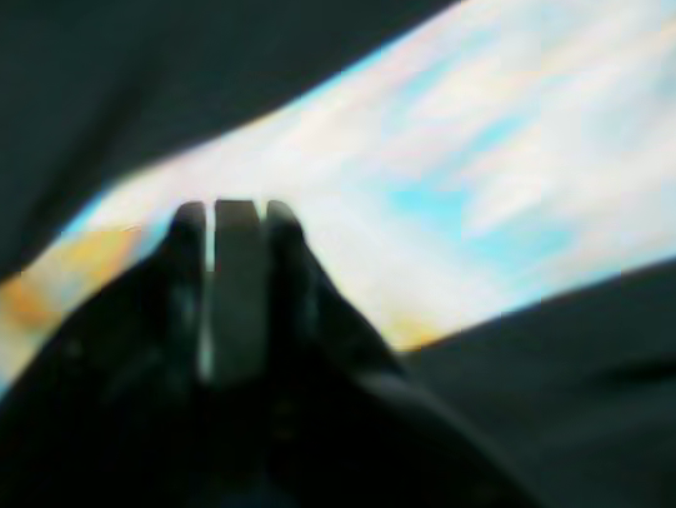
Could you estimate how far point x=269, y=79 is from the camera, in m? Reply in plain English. The photo places point x=269, y=79 at a depth of 0.118m.
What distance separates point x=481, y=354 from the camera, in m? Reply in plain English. The photo places point x=481, y=354 at a depth of 0.128m.
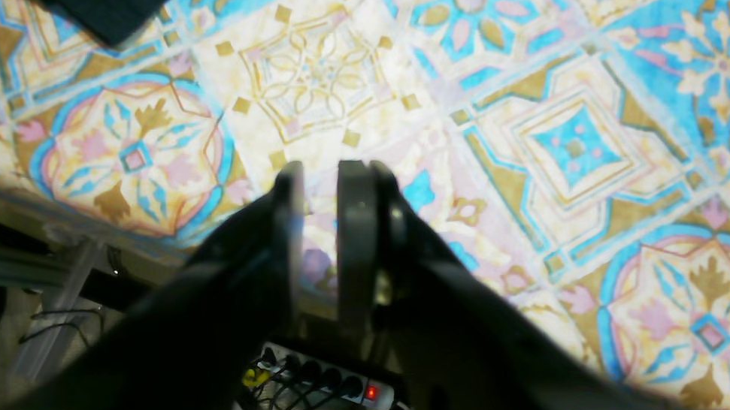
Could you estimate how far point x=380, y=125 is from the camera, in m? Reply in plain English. The photo places point x=380, y=125 at a depth of 0.187m.
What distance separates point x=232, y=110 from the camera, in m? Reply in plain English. The photo places point x=232, y=110 at a depth of 0.183m.
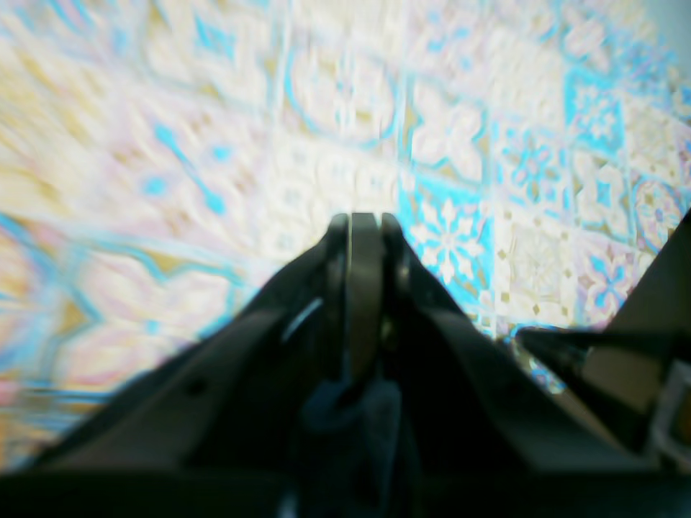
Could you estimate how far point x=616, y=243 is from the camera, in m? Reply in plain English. The photo places point x=616, y=243 at a depth of 0.352m.
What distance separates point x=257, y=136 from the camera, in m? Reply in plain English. The photo places point x=257, y=136 at a depth of 0.247m.
